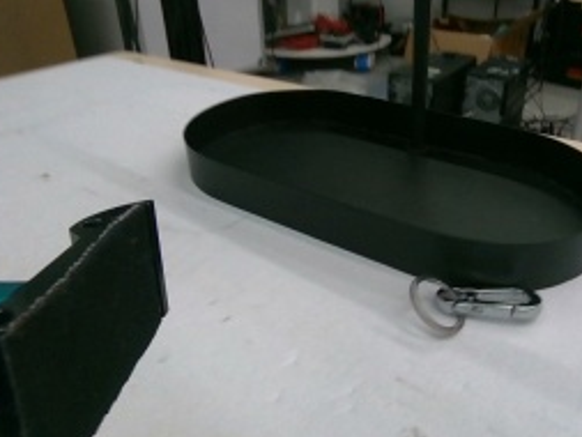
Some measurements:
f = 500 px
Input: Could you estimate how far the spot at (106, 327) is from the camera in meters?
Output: 0.077m.
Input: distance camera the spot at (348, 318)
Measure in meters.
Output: 0.233m.
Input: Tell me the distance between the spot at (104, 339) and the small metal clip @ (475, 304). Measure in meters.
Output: 0.186m.
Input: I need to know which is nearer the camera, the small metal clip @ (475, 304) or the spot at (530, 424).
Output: The spot at (530, 424).
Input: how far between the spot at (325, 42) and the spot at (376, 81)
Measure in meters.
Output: 0.473m.
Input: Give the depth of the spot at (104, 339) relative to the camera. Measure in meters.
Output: 0.076m.
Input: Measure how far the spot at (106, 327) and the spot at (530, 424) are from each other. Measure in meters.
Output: 0.164m.
